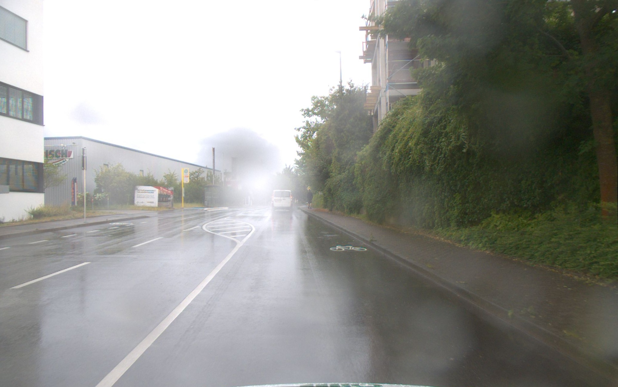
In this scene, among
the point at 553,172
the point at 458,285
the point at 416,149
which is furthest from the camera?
the point at 416,149

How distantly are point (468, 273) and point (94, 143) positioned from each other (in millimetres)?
44992

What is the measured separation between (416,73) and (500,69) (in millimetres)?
2614

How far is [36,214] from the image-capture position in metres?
26.0

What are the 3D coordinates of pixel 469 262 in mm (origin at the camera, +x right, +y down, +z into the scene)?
(2987, 1311, 9970)

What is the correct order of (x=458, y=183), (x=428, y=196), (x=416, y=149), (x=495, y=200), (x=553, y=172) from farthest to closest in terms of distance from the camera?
(x=428, y=196), (x=416, y=149), (x=458, y=183), (x=495, y=200), (x=553, y=172)

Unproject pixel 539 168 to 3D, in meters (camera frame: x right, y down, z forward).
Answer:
(5.07, -0.46, 11.69)

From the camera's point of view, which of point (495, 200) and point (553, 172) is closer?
point (553, 172)

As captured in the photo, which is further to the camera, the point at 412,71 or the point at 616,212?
the point at 412,71

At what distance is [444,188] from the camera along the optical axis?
49.1 feet

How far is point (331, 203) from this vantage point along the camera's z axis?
3925 cm

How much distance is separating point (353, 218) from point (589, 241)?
59.7ft

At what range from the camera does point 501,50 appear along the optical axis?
907 cm

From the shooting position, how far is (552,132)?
38.2 ft

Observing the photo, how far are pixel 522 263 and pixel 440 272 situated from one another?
67.4 inches

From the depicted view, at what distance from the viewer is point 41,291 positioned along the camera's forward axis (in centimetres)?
2982

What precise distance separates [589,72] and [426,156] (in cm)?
711

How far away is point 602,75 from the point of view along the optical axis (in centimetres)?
749

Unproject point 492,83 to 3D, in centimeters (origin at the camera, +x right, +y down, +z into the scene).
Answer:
(319, -182, 930)

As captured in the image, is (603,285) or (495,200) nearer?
(603,285)

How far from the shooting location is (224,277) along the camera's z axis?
919 centimetres

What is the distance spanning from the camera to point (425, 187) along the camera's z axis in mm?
16631

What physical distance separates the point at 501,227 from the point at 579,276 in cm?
439
